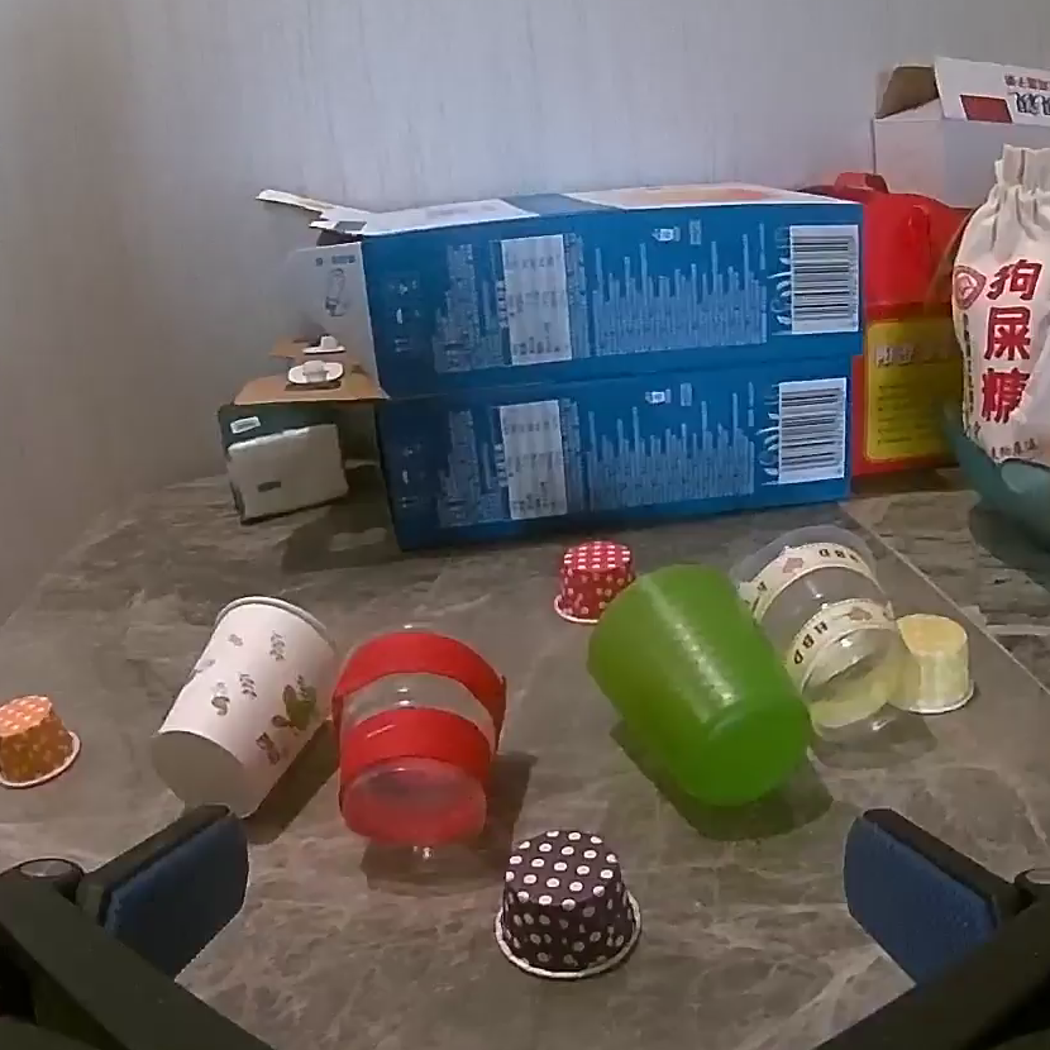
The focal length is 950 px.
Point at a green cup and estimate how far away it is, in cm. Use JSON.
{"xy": [682, 658], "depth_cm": 36.1}
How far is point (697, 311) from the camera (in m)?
0.567
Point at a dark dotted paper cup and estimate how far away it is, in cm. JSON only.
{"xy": [569, 921], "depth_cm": 29.1}
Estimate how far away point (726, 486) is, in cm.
62.2
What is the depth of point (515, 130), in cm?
74.9
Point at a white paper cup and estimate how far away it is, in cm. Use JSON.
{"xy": [253, 705], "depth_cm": 37.3}
